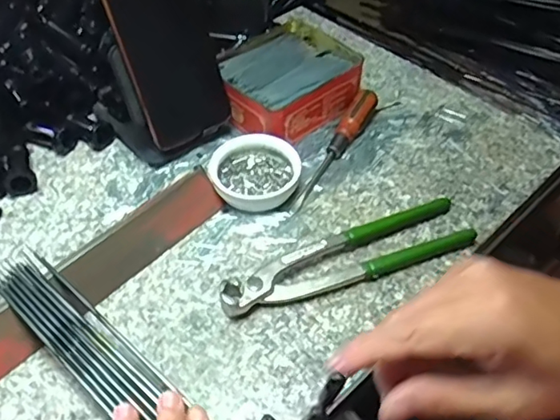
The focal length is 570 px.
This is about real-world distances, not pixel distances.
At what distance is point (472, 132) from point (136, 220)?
0.32 metres

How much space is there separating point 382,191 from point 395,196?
0.01 metres

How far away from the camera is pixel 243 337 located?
389mm

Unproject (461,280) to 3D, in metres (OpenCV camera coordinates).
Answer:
(0.081, 0.032, 0.253)

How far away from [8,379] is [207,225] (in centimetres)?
17.6

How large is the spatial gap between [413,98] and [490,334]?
0.38 metres

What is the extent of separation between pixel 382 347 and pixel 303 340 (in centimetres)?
14.6

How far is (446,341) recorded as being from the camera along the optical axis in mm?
239

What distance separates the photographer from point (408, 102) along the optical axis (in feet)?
1.87

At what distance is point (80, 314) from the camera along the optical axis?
1.222 feet

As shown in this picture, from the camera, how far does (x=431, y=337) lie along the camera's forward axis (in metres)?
0.24

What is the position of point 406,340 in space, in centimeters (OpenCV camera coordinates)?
(5.4, 5.6, 24.3)

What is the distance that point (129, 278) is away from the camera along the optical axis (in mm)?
422

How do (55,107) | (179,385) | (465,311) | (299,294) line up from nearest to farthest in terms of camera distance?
(465,311) → (179,385) → (299,294) → (55,107)

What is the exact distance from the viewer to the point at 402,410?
25.4cm

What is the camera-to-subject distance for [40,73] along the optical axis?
49.5cm

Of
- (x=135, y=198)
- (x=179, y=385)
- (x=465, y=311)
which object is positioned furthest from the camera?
(x=135, y=198)

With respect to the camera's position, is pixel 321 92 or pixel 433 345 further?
pixel 321 92

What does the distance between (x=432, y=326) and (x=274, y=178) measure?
10.06 inches

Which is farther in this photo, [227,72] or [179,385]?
[227,72]

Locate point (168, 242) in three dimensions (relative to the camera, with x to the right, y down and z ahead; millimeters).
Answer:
(-87, 25, 442)

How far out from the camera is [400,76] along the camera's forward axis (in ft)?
1.96
